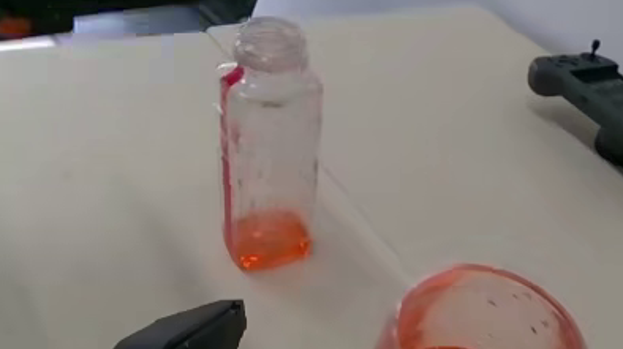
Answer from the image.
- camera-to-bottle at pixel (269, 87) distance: 33 centimetres.
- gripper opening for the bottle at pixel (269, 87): 6 centimetres.
